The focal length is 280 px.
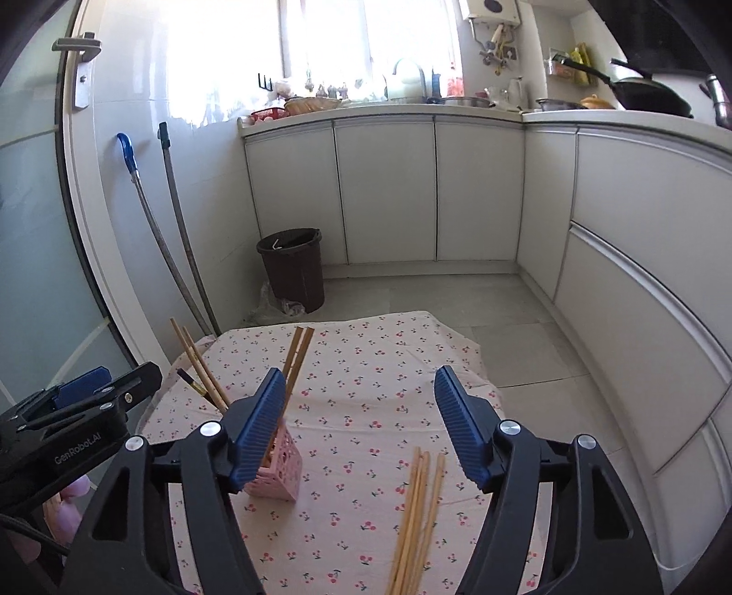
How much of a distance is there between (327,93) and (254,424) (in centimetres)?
180.6

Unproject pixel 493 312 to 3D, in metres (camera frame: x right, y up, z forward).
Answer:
(0.518, -0.040, 1.021)

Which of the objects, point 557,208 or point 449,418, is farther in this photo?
point 557,208

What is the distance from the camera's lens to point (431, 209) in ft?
3.672

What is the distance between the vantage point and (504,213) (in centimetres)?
108.5

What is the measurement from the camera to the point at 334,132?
97.5cm

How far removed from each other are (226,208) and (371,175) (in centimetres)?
58.7

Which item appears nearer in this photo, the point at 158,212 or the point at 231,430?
the point at 231,430

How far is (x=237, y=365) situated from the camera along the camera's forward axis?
0.510 meters

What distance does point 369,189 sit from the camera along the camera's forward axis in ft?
3.590

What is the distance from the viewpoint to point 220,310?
35.82 inches

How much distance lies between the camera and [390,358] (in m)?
0.491

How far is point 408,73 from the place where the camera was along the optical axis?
108.9 centimetres

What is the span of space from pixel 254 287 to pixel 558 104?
4.887ft

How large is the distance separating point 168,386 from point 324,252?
922 millimetres

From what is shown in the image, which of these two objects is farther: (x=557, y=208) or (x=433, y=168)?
(x=433, y=168)

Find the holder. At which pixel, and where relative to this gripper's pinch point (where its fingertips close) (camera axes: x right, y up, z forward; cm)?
(282, 476), offset (-8.8, -15.3, 12.8)

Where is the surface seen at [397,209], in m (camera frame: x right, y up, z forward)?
(0.153, 0.388, 1.132)
